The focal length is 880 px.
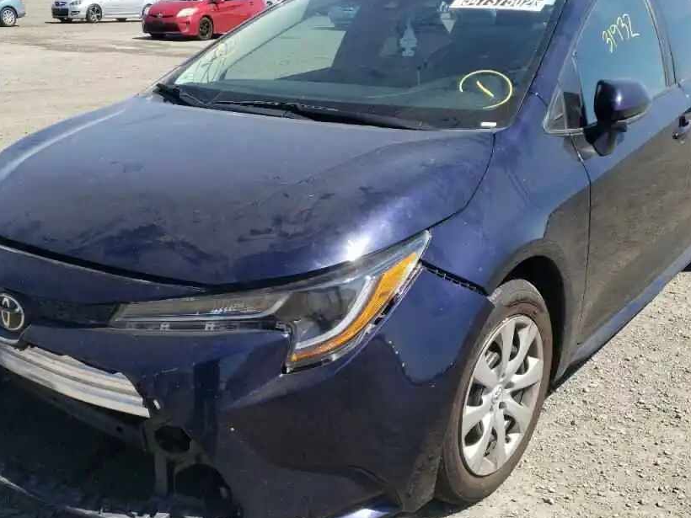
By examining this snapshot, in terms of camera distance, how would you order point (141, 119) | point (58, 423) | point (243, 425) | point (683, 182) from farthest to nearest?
point (683, 182) → point (141, 119) → point (58, 423) → point (243, 425)

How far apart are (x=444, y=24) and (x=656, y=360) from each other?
177 cm

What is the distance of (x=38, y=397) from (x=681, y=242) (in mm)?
3034

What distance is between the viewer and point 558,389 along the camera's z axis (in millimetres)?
3714

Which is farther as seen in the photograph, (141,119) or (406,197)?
(141,119)

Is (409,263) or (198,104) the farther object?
(198,104)

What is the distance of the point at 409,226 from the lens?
241cm

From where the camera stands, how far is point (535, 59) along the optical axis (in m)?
3.17

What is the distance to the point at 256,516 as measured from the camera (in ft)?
7.31

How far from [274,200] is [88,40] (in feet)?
70.7

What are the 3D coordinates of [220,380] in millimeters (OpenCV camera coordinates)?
(-308, 298, 2152)

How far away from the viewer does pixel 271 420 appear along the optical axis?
2171 millimetres

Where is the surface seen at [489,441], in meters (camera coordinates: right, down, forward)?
(0.45, 0.58, 2.78)

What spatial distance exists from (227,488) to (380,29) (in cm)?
208

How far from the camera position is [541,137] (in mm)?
2963

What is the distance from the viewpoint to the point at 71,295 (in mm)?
2295

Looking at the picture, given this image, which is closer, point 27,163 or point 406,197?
point 406,197

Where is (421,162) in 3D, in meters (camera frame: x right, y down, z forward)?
(0.23, -0.29, 2.66)

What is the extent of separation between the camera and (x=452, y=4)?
11.7 ft

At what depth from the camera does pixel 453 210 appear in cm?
253

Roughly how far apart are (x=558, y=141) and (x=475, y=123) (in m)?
0.30

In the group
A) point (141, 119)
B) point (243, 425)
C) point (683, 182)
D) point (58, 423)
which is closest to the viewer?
point (243, 425)

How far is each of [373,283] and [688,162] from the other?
2342 millimetres
